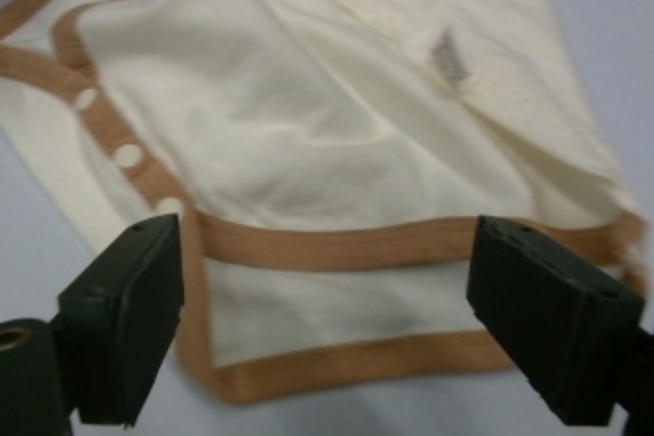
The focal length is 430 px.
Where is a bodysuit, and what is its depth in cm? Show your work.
Pixel: (318, 108)
Opposite edges: (50, 193), (629, 193)
Size in pixels = 629 - 50 = 579 px
Actual size ≈ 19.2 cm
Distance from the camera = focal length * actual size / size in pixels = 430 * 19.2 / 579 = 14.3 cm
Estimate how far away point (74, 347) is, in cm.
6.4
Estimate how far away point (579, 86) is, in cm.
15.6
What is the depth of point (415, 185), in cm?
14.2
